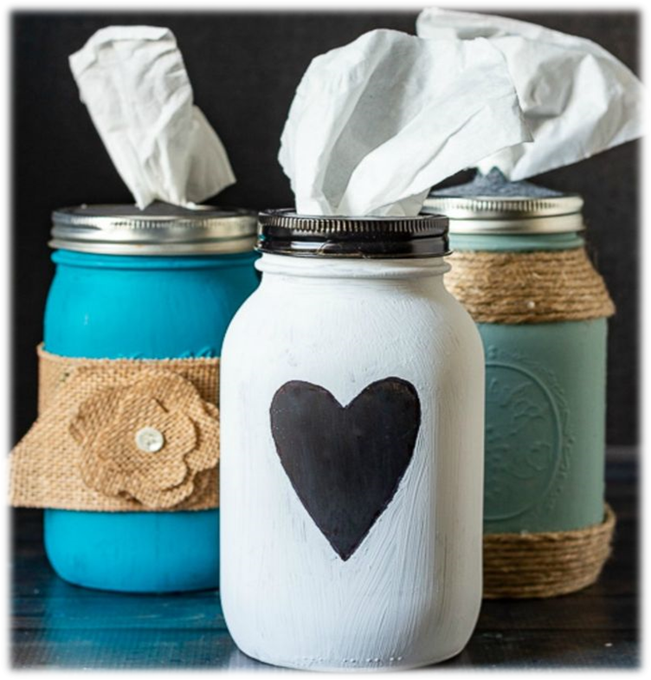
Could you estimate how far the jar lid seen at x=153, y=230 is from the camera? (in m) 0.893
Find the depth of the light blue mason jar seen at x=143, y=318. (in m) 0.895
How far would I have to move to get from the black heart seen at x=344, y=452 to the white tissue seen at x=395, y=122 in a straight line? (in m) 0.139
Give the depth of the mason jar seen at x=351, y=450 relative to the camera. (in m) 0.798
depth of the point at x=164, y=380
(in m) 0.893
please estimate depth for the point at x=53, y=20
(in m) 1.064
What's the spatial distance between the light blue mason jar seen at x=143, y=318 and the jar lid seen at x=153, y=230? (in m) 0.037
